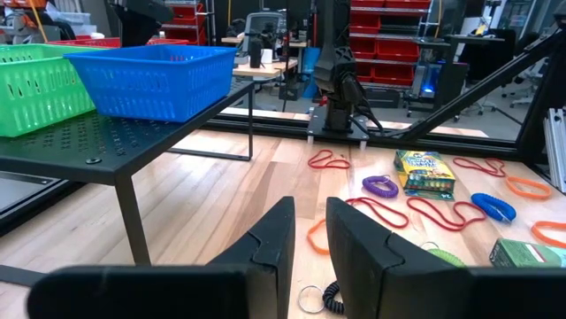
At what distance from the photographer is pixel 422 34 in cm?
364.5

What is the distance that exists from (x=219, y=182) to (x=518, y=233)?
1.333 feet

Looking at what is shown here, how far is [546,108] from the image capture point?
501 millimetres

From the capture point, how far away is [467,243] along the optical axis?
0.34 meters

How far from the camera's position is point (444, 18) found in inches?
138.20

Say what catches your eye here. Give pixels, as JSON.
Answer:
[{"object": "office chair", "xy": [263, 27]}]

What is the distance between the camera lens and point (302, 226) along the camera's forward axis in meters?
0.35

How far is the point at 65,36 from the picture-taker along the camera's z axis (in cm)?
199.3

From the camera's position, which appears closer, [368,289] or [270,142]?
[368,289]

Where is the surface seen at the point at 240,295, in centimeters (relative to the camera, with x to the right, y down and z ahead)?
(-0.5, 1.6, 3.5)

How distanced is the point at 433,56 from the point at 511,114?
1194 mm

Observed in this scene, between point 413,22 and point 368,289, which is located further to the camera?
point 413,22

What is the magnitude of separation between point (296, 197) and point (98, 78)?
0.27 metres

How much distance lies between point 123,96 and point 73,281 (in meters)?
0.26

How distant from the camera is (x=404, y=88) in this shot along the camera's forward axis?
396.9cm

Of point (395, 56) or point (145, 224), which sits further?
point (395, 56)

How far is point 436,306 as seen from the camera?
0.04 m

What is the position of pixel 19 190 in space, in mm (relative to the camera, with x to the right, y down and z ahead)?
(-348, 37, 370)
